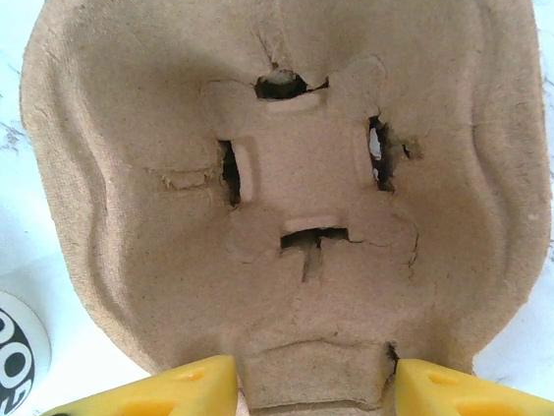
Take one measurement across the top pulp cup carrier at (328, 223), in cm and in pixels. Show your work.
Physical size ≈ 10.6 cm
Edge pixels: (55, 223), (550, 223)
Size in pixels = 550 − 55 = 495 px
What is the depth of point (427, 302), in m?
0.091
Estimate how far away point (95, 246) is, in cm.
8.9
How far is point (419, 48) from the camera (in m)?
0.083
